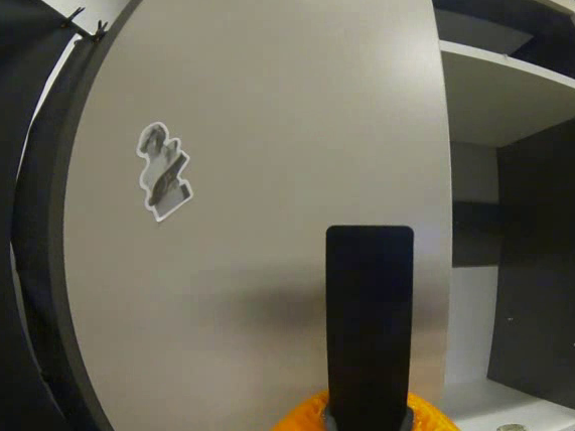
The 3D distance between the black bar handle @ 368,326 and point 178,418 comes to one hundred fifty-seven millimetres.
Comparing point 288,237 and the black bar handle @ 368,326, the smaller distance from the camera belongs to the black bar handle @ 368,326.
From the camera's viewpoint, the farther of point 386,323 and point 223,409 is point 223,409.
Point 336,238 and point 418,251 differ in depth, and the closer of them is point 336,238.
Point 178,418 is at a depth of one hundred sixty-three millimetres.
